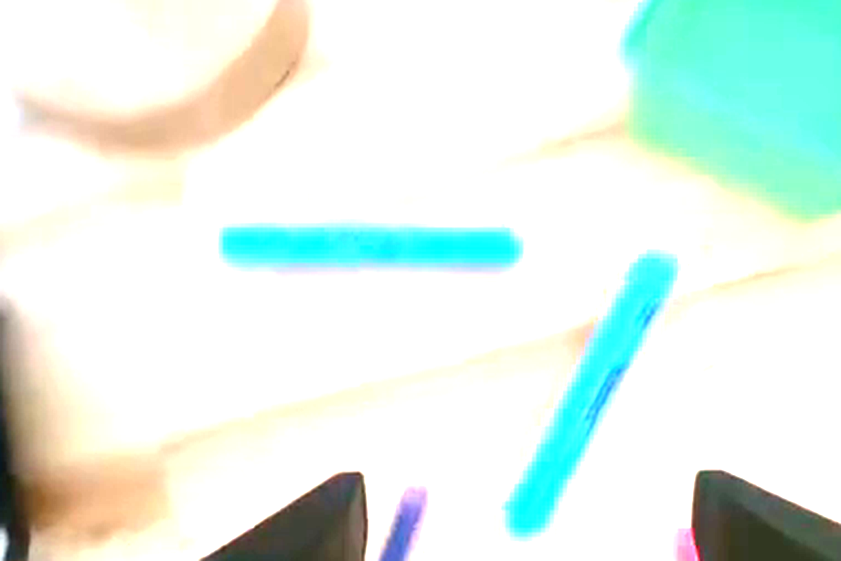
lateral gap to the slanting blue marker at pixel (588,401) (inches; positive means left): -1.3
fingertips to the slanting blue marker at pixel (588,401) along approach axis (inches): 6.0
